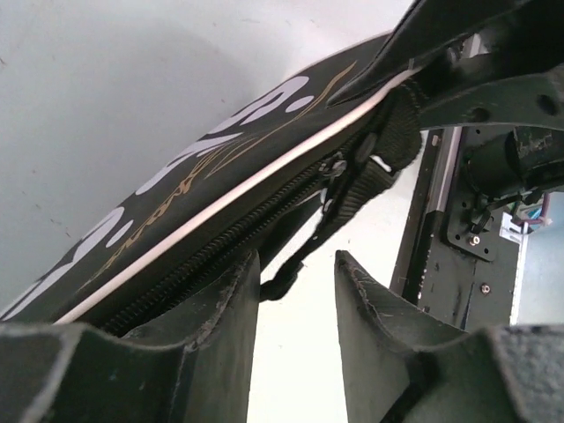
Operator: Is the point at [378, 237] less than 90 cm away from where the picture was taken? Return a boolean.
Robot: true
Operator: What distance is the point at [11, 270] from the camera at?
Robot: ~29.0 cm
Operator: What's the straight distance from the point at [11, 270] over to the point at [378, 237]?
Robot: ~31.6 cm
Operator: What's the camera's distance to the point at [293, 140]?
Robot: ~13.7 cm
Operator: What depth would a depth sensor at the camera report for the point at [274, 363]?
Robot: ~32.7 cm
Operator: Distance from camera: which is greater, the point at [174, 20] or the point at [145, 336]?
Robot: the point at [174, 20]
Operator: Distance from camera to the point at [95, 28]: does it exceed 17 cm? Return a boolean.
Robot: true
